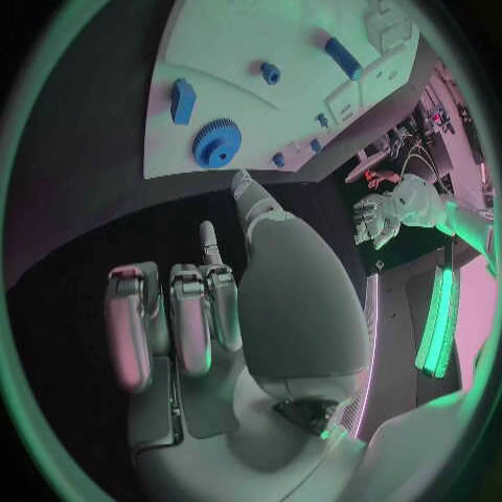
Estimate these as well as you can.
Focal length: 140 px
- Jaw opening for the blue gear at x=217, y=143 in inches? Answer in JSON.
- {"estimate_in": 2.2}
